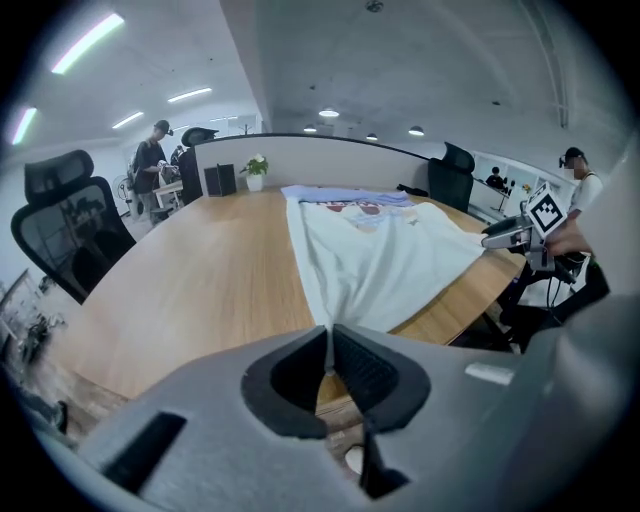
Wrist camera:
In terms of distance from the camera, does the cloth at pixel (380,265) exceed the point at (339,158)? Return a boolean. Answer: false
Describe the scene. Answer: A wide-angle view shows a wooden table with light-coloured fabric spread on it, along with a small potted plant and a dark box-like object near a low partition. Office chairs stand around the table, and people can be seen on the left and right. A second gripper with a black-and-white square marker is on the right.
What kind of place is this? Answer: It looks like an office or workspace with a wooden table, desk chairs and ceiling lights.
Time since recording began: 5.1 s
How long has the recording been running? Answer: It has been running for 5.1 s.
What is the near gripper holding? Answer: It appears to be pinching the near end of a white cloth between its black jaws.
